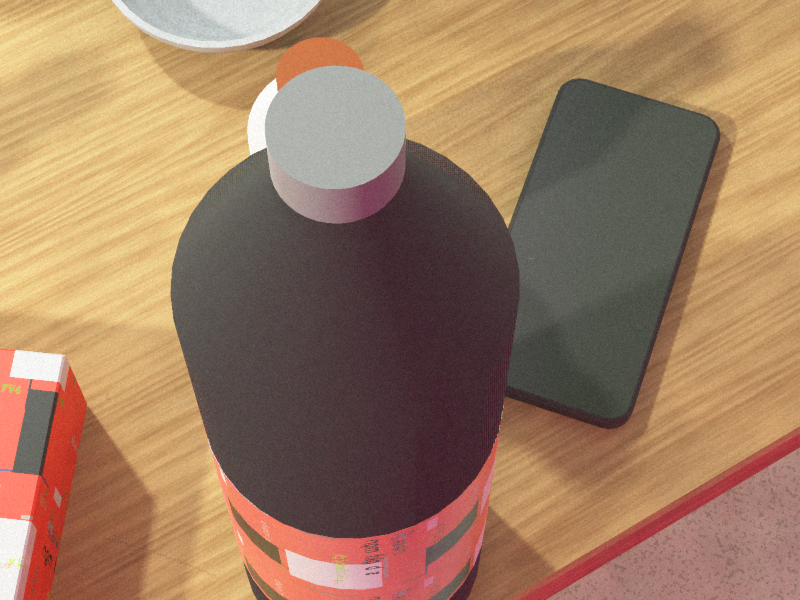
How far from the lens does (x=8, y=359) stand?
636 mm

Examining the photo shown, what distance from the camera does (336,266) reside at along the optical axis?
397mm

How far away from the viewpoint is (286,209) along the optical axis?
389 mm

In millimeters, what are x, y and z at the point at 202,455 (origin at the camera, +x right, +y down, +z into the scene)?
(-75, 59, 675)

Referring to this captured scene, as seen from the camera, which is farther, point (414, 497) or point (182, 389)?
point (182, 389)

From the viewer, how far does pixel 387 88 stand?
1.250 feet

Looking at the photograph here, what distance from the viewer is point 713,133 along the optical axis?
0.723 meters

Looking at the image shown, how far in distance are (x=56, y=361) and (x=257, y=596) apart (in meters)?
0.111

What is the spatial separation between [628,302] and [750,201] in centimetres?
7.2

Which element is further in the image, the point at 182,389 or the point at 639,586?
the point at 639,586

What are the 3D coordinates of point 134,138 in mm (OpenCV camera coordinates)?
(-109, -66, 731)

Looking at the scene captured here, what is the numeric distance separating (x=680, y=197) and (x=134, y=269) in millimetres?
219

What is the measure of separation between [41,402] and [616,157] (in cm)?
25.0

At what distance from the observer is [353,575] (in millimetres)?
537

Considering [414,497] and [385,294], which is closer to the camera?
[385,294]

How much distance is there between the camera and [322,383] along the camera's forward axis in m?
0.419

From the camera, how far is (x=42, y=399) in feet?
2.067
